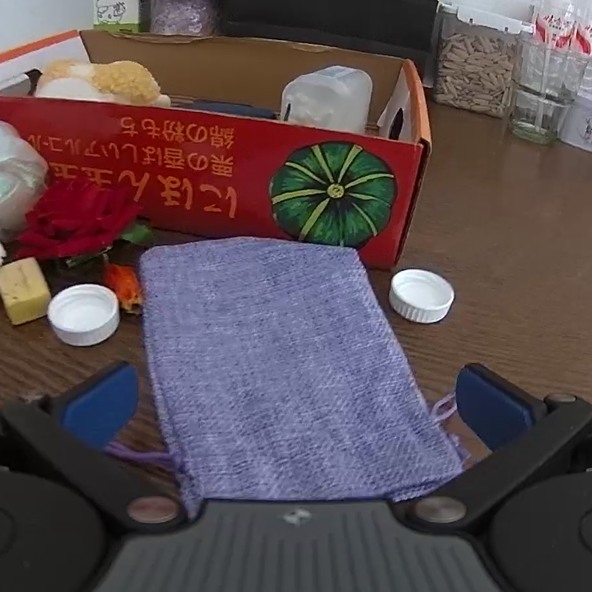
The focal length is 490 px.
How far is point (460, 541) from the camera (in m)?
0.048
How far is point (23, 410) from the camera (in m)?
0.076
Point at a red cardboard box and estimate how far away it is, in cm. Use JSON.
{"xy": [204, 174], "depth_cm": 23.4}
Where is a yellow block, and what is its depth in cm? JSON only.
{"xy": [22, 284], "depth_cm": 19.1}
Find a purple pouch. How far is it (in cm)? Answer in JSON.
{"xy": [285, 388], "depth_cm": 17.3}
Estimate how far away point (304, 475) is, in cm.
13.9
